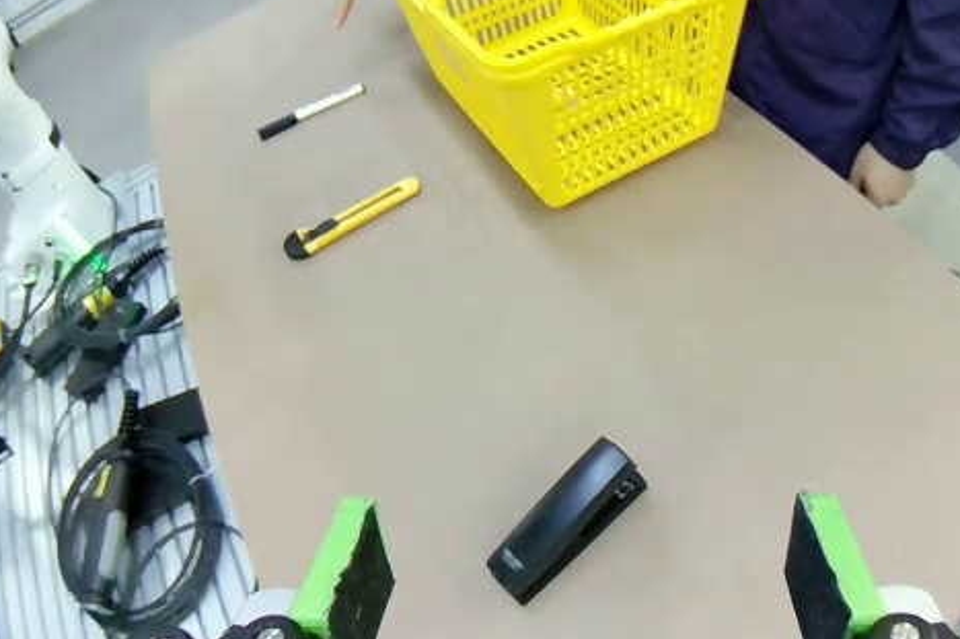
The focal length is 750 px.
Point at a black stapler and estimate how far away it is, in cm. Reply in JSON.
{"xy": [603, 483], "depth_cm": 45.2}
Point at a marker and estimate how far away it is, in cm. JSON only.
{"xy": [301, 114], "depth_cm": 82.2}
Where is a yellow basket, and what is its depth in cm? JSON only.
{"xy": [574, 15], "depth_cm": 85.5}
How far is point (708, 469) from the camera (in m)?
0.500
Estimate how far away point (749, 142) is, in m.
0.701
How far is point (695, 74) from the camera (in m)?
0.627
